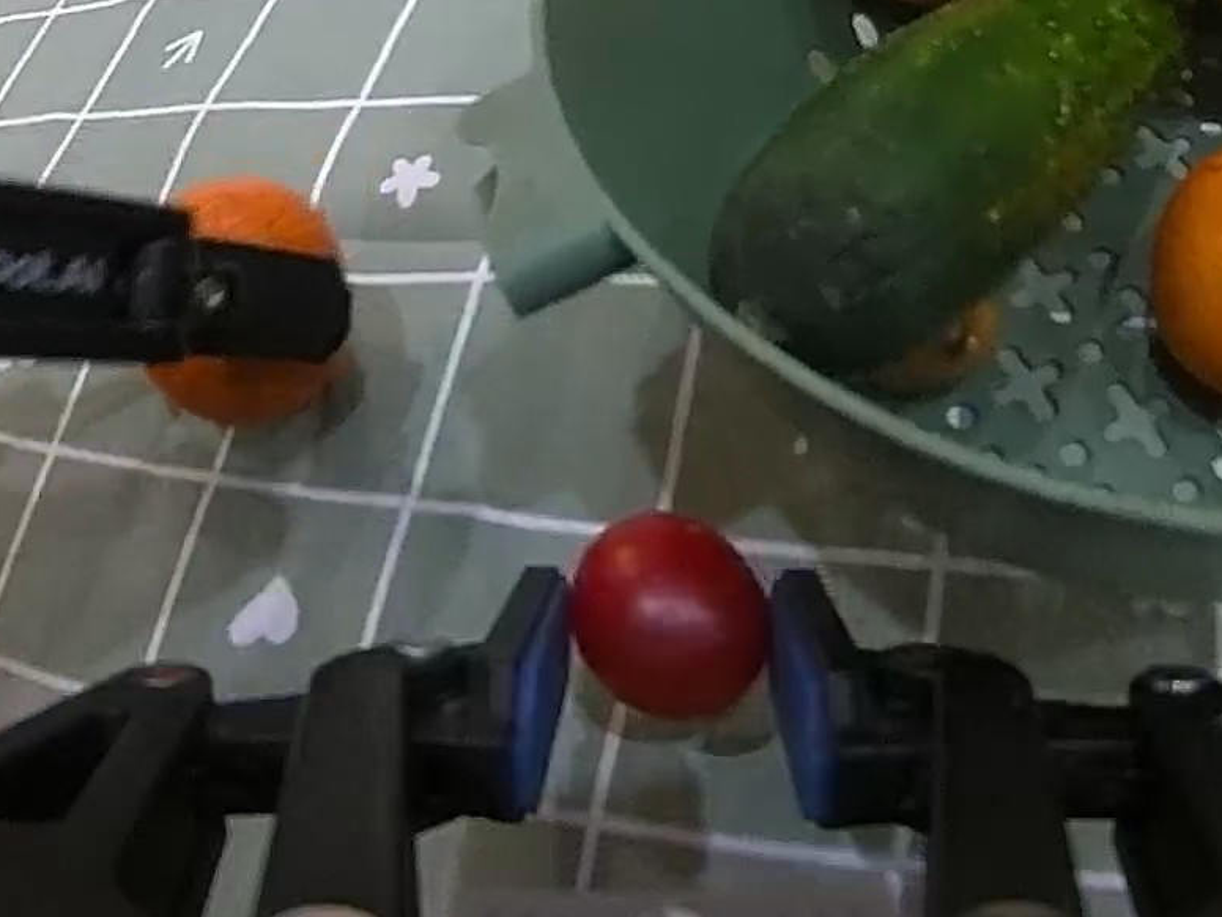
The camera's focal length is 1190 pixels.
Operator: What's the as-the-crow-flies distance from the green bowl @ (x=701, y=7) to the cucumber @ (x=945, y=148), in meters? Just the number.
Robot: 0.080
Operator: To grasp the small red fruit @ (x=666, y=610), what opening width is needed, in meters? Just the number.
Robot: 0.026
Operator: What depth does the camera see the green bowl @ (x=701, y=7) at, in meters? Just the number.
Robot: 0.201
